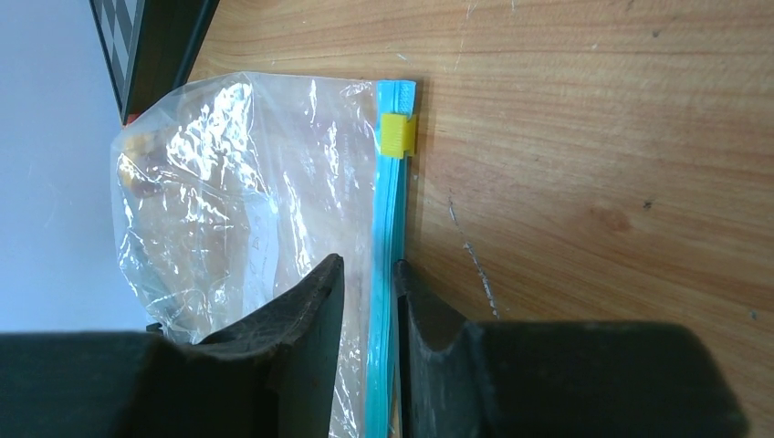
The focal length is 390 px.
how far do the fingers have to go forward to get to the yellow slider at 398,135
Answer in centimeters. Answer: 2.4
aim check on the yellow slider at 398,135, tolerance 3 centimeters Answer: no
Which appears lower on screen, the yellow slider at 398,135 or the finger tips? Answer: the finger tips
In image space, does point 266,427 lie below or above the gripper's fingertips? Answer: below
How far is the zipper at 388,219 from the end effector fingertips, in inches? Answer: 0.8
